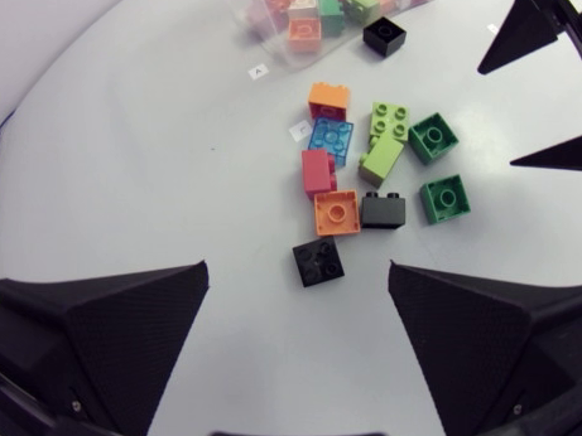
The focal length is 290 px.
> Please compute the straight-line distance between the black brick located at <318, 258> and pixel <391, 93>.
0.164 m
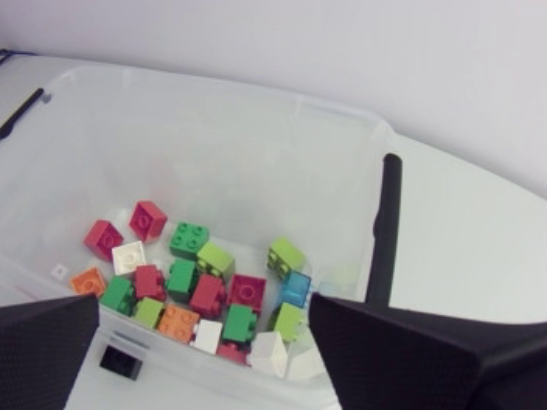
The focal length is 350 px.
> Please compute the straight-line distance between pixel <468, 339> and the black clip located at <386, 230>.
0.124 m
